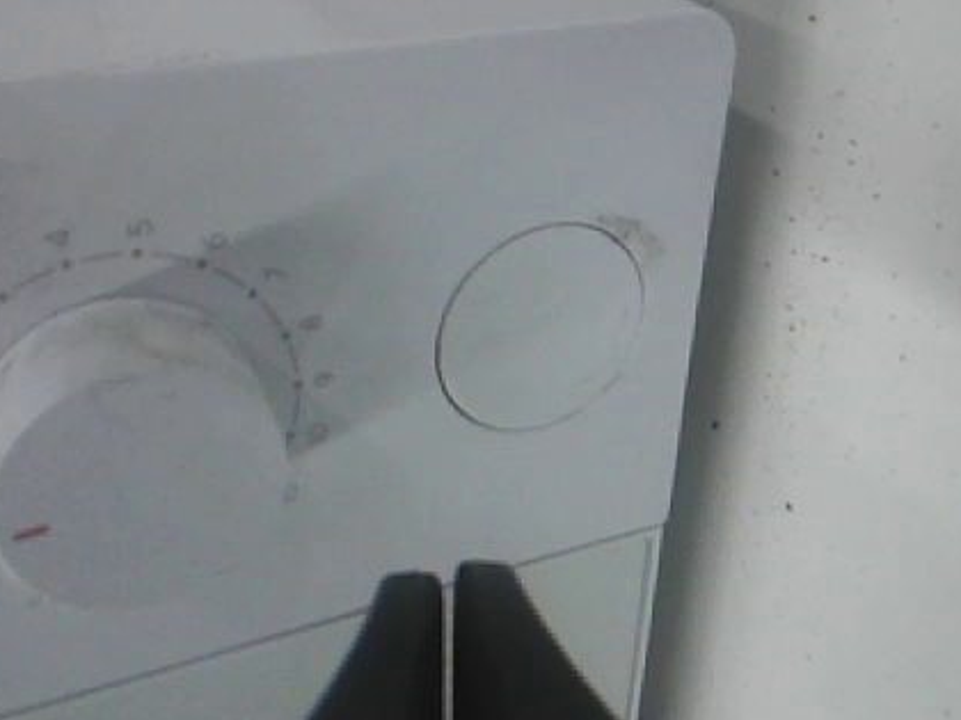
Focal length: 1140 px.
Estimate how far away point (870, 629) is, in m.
0.17
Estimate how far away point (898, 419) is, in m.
0.16
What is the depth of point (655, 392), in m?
0.18
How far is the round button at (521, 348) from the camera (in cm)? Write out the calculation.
Physical size ≈ 3.3 cm
Edges: (460, 409), (624, 246)
Size in pixels = sqrt((624 - 460)^2 + (409 - 246)^2) = 231 px
Distance = focal length * physical size / size in pixels = 1140 * 3.3 / 231 = 16.3 cm
